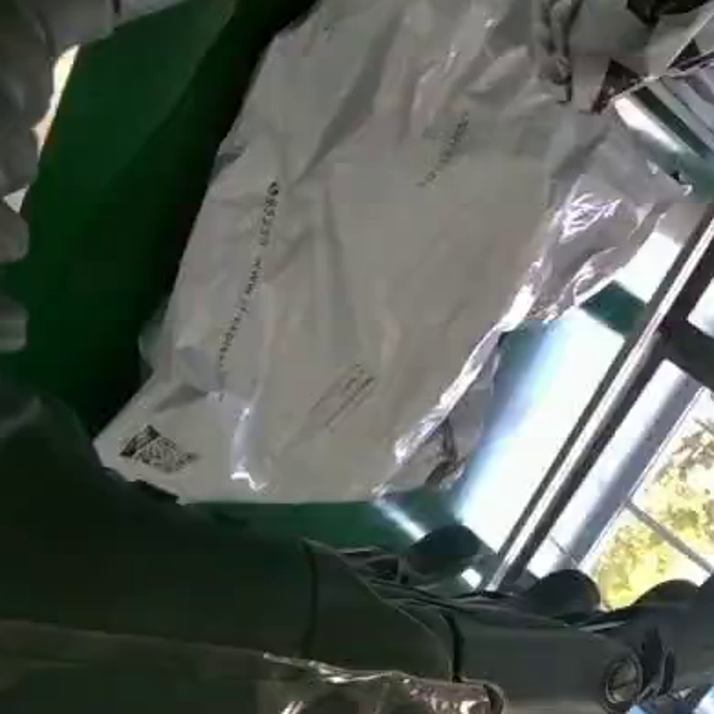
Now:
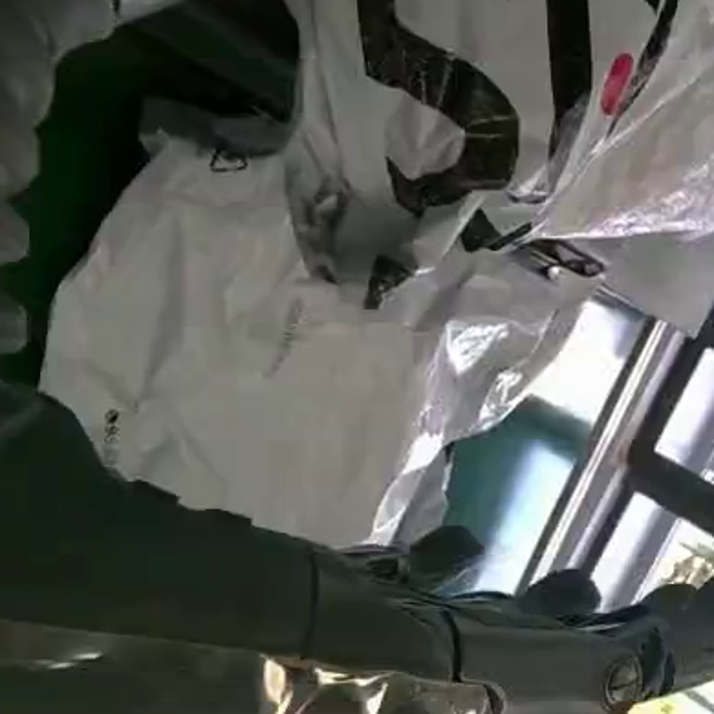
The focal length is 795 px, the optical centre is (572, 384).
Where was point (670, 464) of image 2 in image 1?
[699, 332]
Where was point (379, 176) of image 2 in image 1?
out of view
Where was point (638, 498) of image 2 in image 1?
[665, 366]
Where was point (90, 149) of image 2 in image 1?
out of view
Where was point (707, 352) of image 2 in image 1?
out of view
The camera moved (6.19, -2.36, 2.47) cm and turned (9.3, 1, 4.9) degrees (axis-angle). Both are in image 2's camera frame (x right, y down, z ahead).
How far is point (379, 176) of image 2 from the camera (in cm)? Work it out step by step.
Same point in image 1: out of view, so can't triangulate
Depth by eye ≈ 24.9 cm
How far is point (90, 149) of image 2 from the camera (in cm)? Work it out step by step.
Same point in image 1: out of view, so can't triangulate
Depth by eye ≈ 32.2 cm
